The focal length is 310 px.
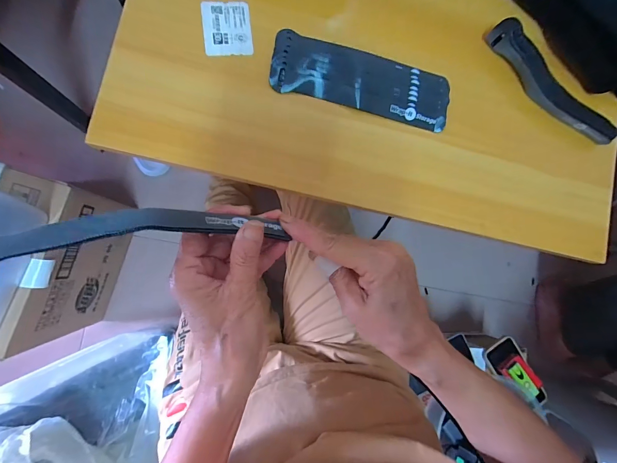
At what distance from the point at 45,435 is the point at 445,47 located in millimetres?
869

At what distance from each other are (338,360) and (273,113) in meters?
0.30

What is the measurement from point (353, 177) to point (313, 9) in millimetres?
192

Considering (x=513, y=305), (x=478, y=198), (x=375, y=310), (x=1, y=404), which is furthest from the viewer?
(x=513, y=305)

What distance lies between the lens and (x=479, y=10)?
37.3cm

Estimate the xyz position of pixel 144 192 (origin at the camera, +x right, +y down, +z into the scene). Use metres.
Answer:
(-0.410, -0.097, 0.776)

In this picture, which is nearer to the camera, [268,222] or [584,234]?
[268,222]

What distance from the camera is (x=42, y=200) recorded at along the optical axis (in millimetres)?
480

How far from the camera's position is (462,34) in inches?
14.62

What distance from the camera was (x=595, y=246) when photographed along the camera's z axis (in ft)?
1.24

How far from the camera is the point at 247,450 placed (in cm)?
28.9

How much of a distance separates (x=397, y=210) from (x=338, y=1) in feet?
0.79

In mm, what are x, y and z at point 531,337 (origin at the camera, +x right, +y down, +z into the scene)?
(644, 307, 893)

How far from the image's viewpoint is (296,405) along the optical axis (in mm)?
322

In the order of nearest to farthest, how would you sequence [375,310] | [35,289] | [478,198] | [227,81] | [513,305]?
[375,310] < [227,81] < [478,198] < [35,289] < [513,305]

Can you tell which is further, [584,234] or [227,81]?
[584,234]

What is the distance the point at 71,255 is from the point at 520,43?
2.402 feet

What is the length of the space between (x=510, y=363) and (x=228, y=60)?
30.26 inches

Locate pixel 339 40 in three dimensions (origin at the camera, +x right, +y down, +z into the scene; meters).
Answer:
(0.035, -0.211, 0.342)

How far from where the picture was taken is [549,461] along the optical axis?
0.24 m

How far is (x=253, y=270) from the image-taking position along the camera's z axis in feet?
0.70

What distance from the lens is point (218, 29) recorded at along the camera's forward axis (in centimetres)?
32.6
